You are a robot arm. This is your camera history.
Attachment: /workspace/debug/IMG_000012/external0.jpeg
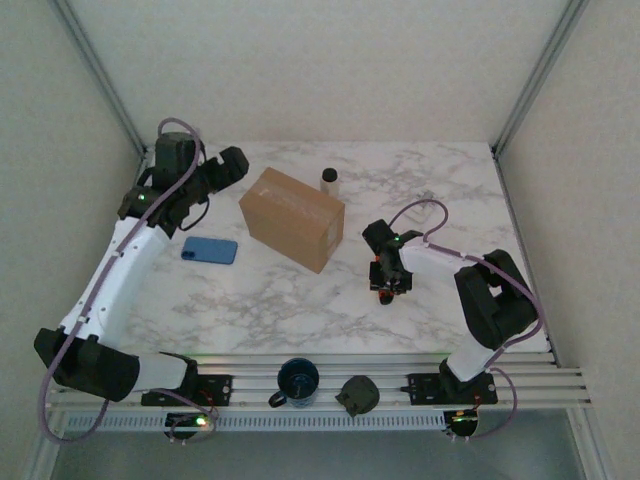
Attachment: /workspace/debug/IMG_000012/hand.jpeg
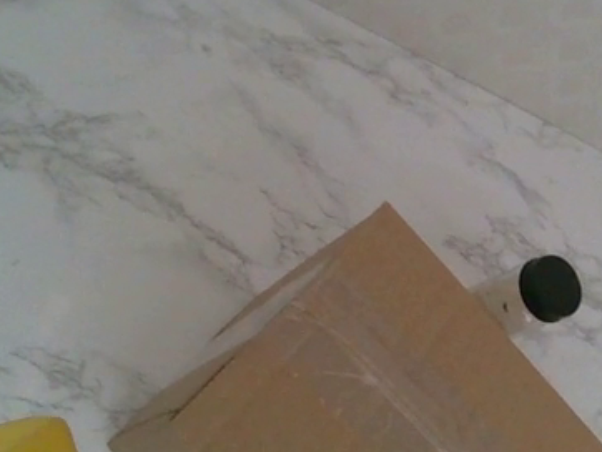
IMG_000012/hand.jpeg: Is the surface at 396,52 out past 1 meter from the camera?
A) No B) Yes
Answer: A) No
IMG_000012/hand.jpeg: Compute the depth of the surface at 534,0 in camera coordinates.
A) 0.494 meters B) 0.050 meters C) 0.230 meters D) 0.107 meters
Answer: A) 0.494 meters
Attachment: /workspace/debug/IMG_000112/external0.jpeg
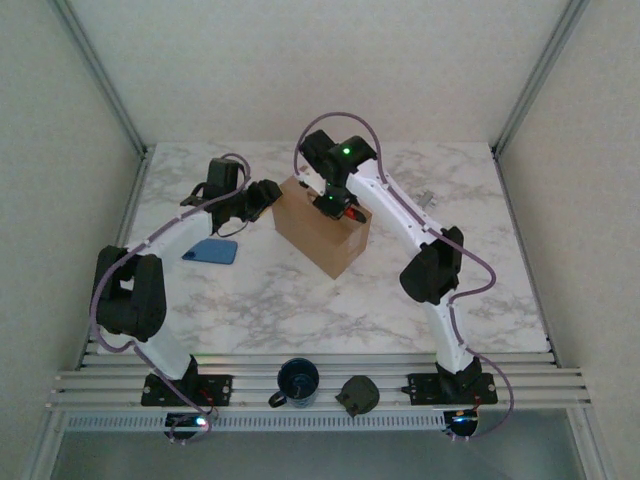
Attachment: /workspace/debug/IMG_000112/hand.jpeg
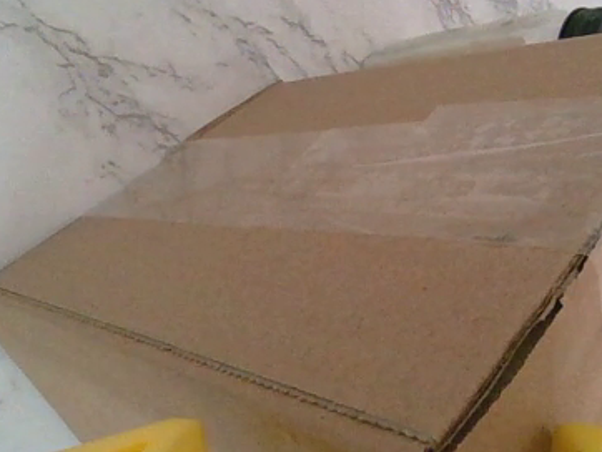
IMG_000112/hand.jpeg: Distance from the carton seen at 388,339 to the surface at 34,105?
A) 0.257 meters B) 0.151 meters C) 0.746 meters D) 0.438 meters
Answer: B) 0.151 meters
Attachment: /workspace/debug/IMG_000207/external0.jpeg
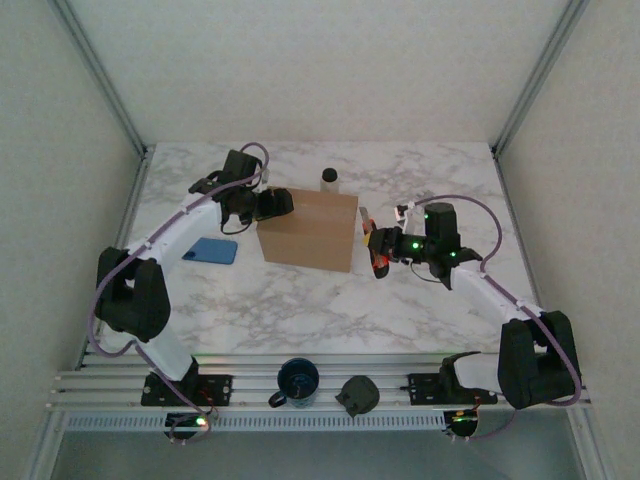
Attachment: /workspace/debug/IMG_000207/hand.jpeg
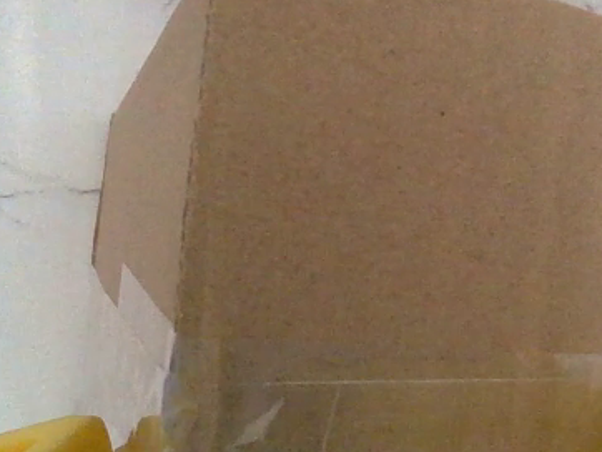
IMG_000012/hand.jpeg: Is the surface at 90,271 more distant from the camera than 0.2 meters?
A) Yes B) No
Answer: A) Yes
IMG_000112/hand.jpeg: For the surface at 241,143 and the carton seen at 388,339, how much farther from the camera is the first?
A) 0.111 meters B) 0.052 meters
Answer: A) 0.111 meters
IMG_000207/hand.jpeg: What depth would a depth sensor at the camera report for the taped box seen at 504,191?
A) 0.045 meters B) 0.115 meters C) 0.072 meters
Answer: C) 0.072 meters
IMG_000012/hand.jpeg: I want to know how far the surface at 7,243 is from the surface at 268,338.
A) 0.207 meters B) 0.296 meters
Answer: A) 0.207 meters
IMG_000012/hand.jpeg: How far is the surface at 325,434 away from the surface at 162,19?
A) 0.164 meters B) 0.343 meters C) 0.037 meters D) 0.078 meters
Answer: B) 0.343 meters
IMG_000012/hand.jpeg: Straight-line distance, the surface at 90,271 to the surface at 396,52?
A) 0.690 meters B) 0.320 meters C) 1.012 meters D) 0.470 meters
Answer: B) 0.320 meters
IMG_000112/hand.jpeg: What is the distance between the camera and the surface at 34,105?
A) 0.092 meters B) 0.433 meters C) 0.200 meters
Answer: C) 0.200 meters
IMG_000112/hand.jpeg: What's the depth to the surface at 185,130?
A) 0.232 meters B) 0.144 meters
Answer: A) 0.232 meters
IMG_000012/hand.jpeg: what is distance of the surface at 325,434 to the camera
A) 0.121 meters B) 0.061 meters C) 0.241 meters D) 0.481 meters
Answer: C) 0.241 meters
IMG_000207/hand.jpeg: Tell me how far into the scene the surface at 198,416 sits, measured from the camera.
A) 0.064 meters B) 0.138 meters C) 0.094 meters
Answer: A) 0.064 meters
